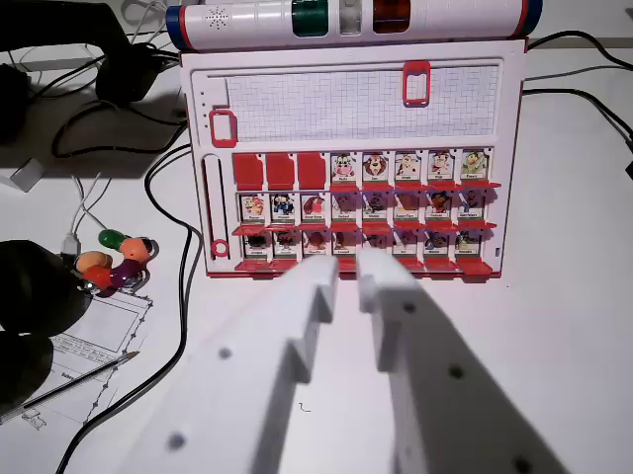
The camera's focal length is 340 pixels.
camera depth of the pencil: 32.8 cm
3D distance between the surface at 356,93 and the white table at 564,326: 29.4 cm
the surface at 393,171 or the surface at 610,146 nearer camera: The surface at 393,171
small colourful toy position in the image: 133,250
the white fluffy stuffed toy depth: Can't see any white fluffy stuffed toy
